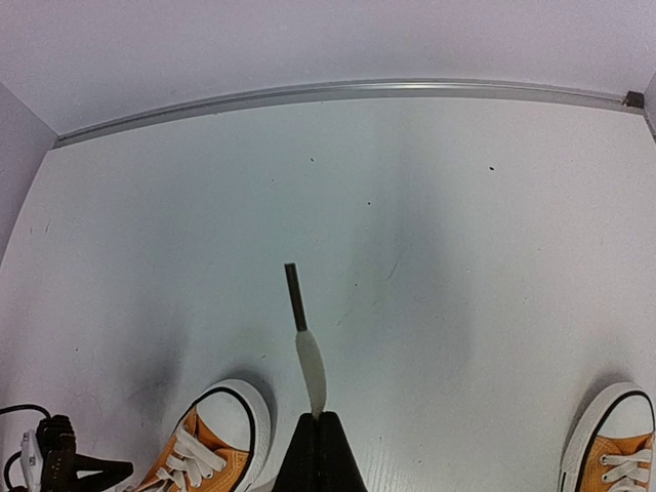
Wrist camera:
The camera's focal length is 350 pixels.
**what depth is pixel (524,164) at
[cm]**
34.3 centimeters

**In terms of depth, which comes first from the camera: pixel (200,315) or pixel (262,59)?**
pixel (200,315)

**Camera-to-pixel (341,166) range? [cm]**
39.5 centimeters

